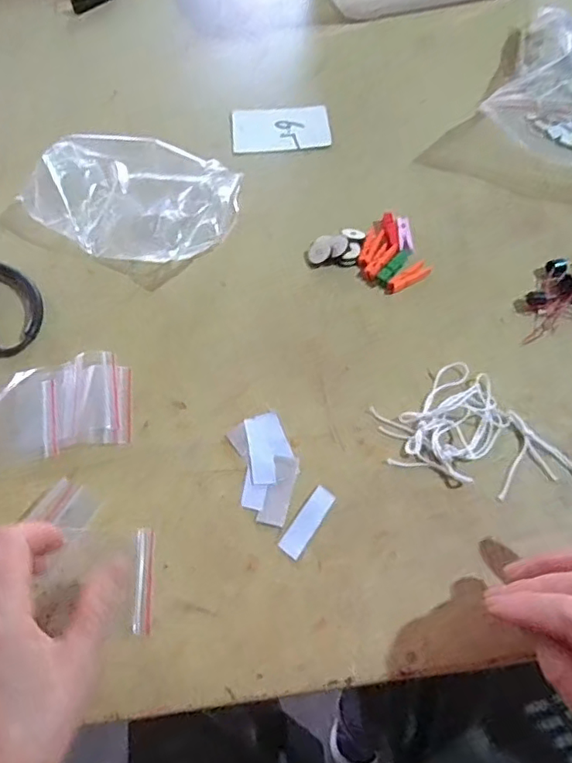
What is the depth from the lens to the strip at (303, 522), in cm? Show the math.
Edge pixels: (328, 489), (286, 555)
Actual span across the line of sight ≈ 4.8 cm
Apparent span = √((328 - 286)² + (555 - 489)²) = 78 px
Focal length ≈ 570 px
Depth = focal length · actual span / apparent span = 570 · 4.8 / 78 = 35.1 cm
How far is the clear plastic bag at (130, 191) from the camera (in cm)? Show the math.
Edge pixels: (22, 191), (239, 210)
Actual span across the line of sight ≈ 18.2 cm
Apparent span = √((239 - 22)² + (210 - 191)²) = 218 px
Depth = focal length · actual span / apparent span = 570 · 18.2 / 218 = 47.6 cm
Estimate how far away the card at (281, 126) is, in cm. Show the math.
Edge pixels: (231, 133), (330, 128)
Actual span across the line of sight ≈ 9.4 cm
Apparent span = √((330 - 231)² + (133 - 128)²) = 99 px
Depth = focal length · actual span / apparent span = 570 · 9.4 / 99 = 54.1 cm
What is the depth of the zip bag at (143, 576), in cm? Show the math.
Edge pixels: (145, 528), (140, 636)
Actual span across the line of sight ≈ 6.5 cm
Apparent span = √((145 - 140)² + (636 - 528)²) = 108 px
Depth = focal length · actual span / apparent span = 570 · 6.5 / 108 = 34.3 cm
